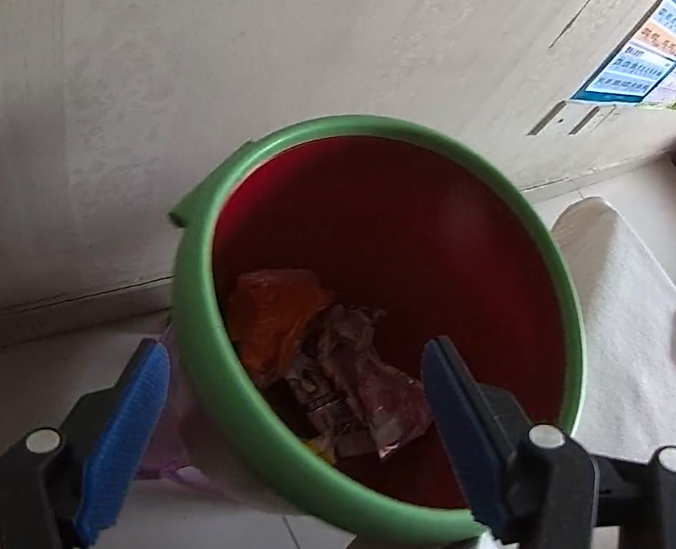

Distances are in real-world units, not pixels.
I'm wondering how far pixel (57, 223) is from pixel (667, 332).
59.6 cm
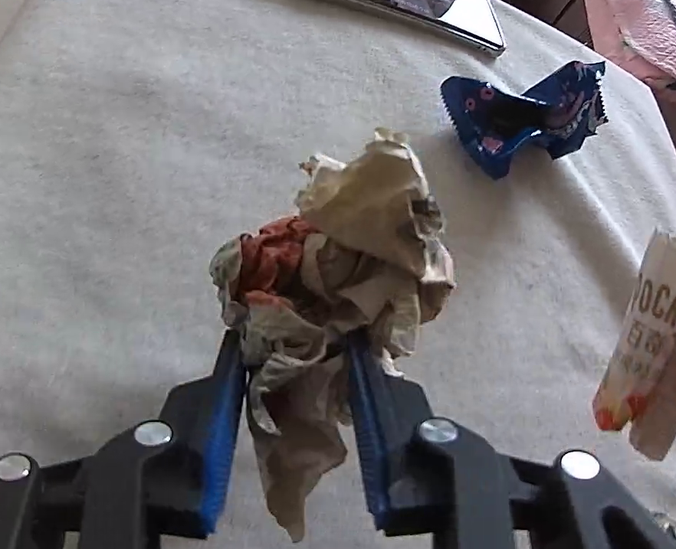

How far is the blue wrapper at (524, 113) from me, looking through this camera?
24.1 cm
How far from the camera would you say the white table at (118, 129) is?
17.7 cm
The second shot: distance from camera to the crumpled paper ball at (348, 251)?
11.4 cm
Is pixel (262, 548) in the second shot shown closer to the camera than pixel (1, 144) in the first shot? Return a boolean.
true
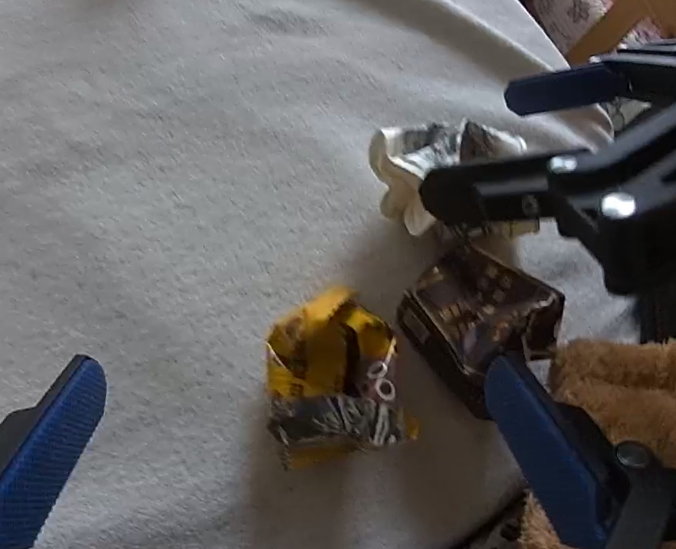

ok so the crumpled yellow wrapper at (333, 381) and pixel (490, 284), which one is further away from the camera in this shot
pixel (490, 284)
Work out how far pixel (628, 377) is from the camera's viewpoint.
16.0 cm
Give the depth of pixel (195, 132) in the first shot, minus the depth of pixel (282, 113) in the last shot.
15.6 cm
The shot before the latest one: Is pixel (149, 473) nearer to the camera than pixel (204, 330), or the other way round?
pixel (149, 473)
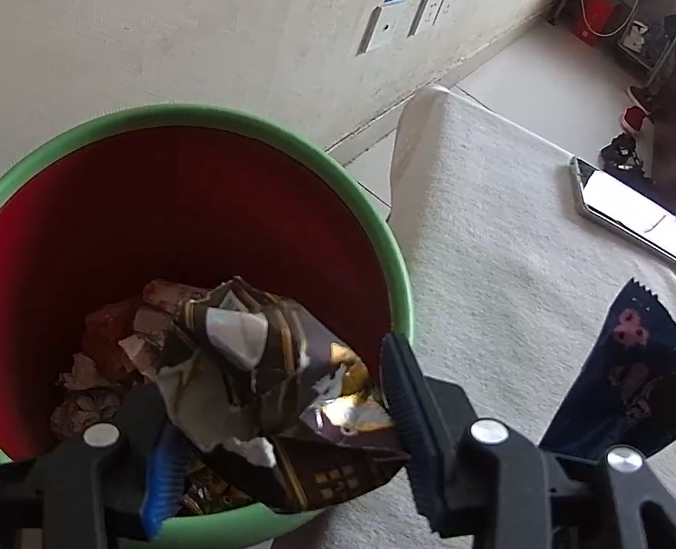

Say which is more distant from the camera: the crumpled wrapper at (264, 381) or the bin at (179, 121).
the bin
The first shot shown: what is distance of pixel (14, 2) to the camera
17.7 cm
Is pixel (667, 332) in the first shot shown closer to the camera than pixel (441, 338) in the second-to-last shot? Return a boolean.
false
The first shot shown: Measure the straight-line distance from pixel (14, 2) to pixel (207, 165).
24.4 cm
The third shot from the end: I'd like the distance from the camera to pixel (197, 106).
19.5 cm
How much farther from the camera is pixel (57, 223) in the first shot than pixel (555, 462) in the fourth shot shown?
29.6 cm
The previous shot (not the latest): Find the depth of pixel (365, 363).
15.1 cm
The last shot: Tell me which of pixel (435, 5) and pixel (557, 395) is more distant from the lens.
pixel (435, 5)
